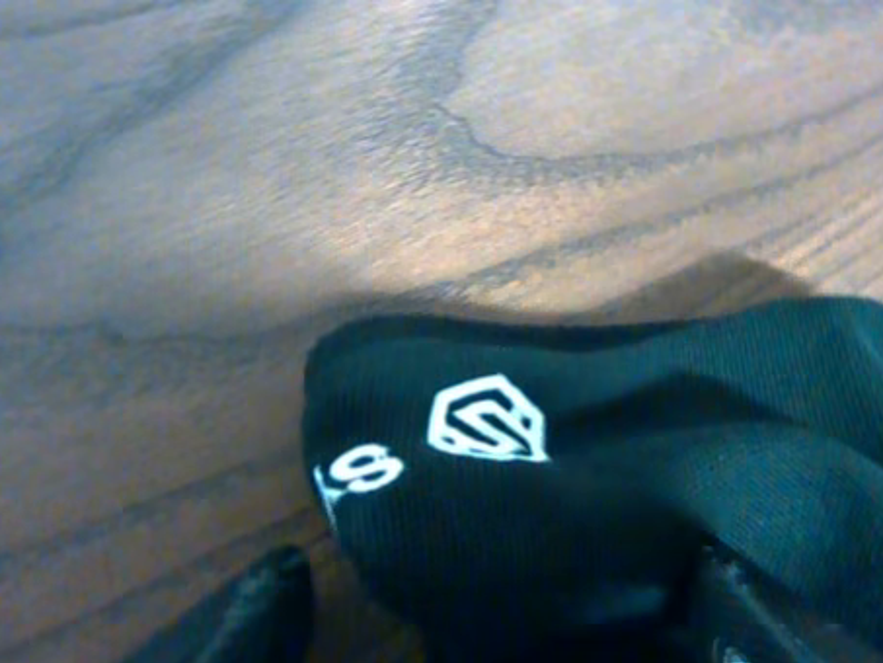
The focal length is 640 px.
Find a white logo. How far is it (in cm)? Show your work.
Pixel: (486, 422)
Opposite edges: (429, 418), (542, 418)
Size in the image = 542 − 429 = 113 px
Real size ≈ 1.8 cm
Depth = focal length × real size ÷ size in the image = 640 × 1.8 ÷ 113 = 10.2 cm
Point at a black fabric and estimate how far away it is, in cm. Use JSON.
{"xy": [798, 429], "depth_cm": 9.6}
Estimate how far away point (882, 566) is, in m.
0.086
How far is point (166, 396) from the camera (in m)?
0.102
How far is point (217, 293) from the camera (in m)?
0.109
